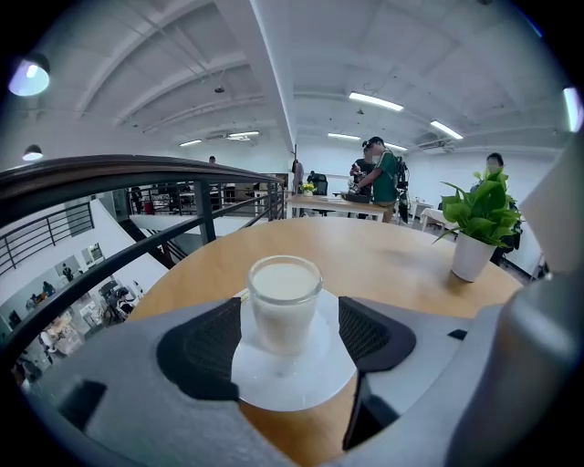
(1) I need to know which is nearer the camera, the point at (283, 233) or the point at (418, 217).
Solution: The point at (283, 233) is closest.
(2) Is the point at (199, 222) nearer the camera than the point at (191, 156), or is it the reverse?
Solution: The point at (199, 222) is in front.
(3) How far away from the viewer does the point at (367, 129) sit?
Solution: The depth is 4.44 meters.
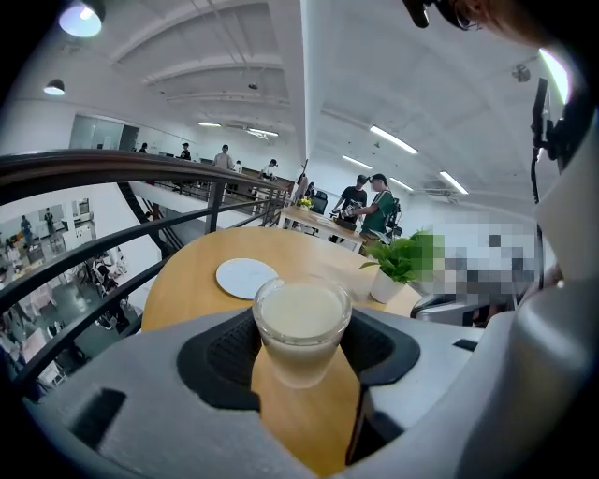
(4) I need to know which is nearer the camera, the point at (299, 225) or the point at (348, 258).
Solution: The point at (348, 258) is closest.
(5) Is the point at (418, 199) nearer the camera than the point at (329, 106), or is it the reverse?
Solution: The point at (329, 106) is in front.
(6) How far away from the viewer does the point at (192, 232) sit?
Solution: The depth is 3.75 meters.
